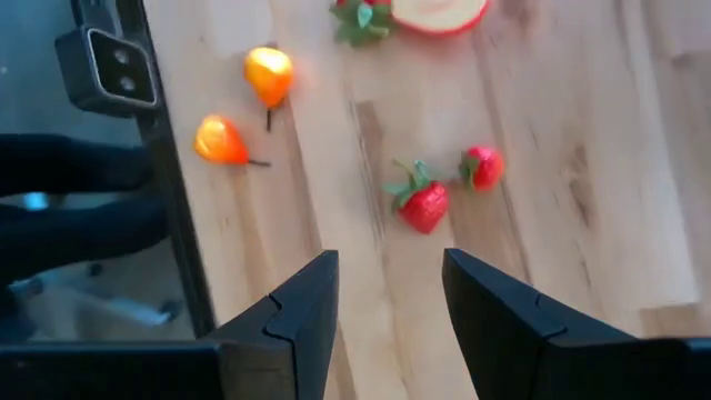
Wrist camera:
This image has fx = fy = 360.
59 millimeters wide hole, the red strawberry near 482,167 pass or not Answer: Yes
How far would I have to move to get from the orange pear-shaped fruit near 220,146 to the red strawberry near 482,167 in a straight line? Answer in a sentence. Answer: In the real scene, the orange pear-shaped fruit near 220,146 and the red strawberry near 482,167 are separated by 163 millimeters, point to point.
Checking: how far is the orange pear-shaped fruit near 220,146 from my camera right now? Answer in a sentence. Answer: In camera coordinates, the orange pear-shaped fruit near 220,146 has a depth of 230 millimeters.
